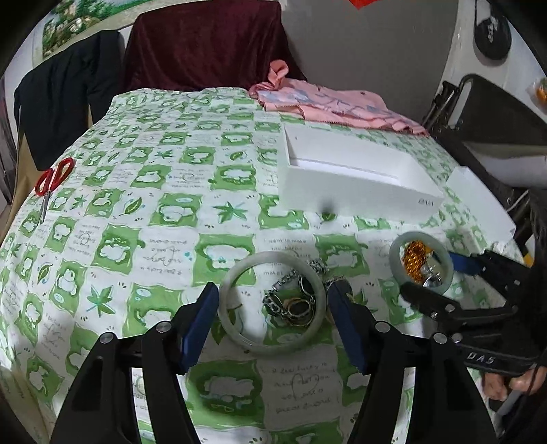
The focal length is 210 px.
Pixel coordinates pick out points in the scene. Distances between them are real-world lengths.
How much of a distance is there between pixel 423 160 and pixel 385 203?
0.297m

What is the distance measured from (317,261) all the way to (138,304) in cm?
13.6

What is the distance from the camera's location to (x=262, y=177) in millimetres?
217

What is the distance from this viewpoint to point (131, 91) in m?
0.387

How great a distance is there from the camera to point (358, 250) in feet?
0.566

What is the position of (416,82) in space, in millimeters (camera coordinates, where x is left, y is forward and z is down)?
(-612, 575, -651)

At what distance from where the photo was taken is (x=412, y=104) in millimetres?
663

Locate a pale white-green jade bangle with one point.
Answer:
(239,336)

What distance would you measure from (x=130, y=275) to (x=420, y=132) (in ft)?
2.361

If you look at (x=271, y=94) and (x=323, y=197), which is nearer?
(x=323, y=197)

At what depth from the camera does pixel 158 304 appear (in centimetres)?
11.9

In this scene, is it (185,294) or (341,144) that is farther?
(341,144)

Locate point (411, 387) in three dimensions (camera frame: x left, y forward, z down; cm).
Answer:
(-9.8, 9.5, 11.1)

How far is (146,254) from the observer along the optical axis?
14.0cm

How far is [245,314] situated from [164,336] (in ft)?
0.219

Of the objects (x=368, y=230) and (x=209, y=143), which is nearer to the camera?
(x=368, y=230)

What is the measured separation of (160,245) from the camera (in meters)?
0.147

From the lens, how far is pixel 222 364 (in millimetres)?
103
